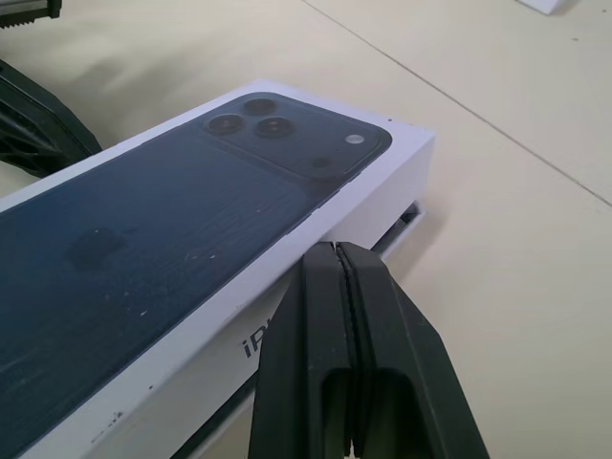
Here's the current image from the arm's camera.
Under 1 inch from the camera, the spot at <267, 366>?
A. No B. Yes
A

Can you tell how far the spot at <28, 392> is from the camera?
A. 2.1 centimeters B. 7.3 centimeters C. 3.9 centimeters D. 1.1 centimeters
B

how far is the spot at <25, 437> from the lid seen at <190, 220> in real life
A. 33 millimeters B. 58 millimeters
B

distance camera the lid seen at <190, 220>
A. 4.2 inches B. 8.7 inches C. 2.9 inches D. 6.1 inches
A

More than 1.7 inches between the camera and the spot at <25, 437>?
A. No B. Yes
B

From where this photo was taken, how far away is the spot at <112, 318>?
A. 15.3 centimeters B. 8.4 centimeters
B

